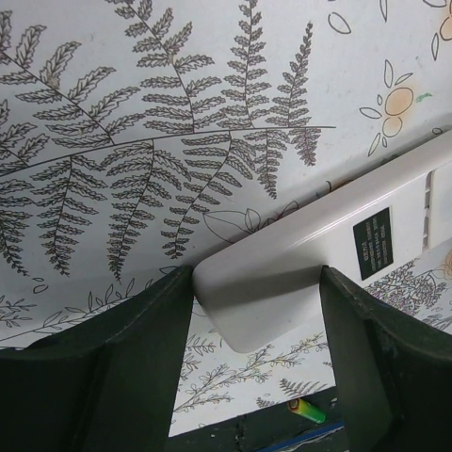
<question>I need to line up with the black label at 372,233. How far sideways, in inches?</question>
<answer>Right 1.9 inches</answer>
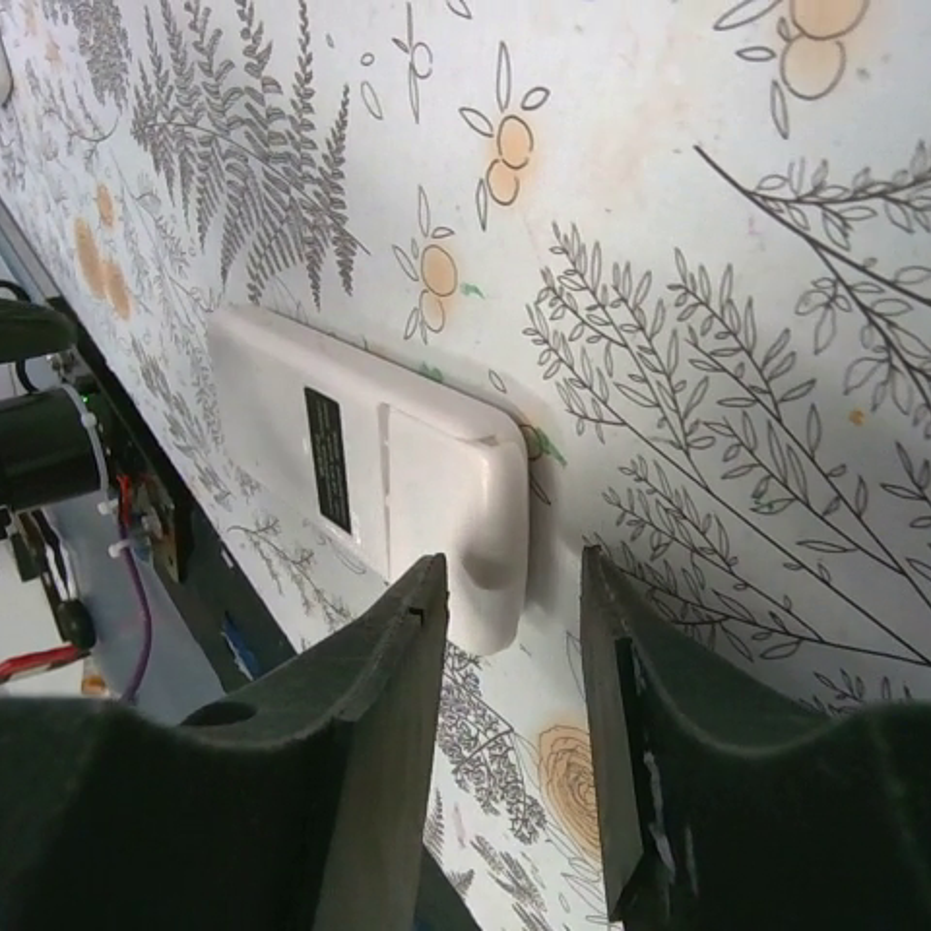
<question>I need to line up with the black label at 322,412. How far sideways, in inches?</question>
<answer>Left 1.9 inches</answer>
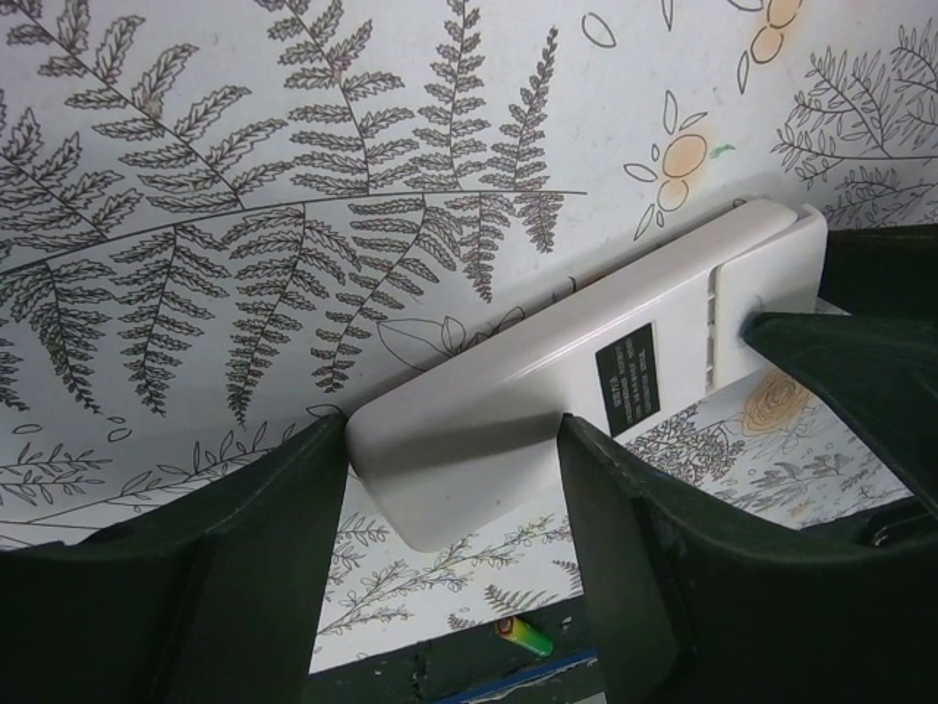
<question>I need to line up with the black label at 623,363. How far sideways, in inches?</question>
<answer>Right 1.7 inches</answer>
